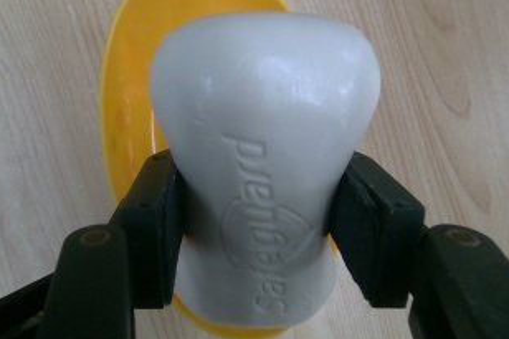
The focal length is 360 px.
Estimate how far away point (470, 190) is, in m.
0.180
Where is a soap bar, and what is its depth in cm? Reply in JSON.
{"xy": [265, 81], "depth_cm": 7.3}
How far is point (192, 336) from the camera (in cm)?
17.7
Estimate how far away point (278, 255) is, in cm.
8.7
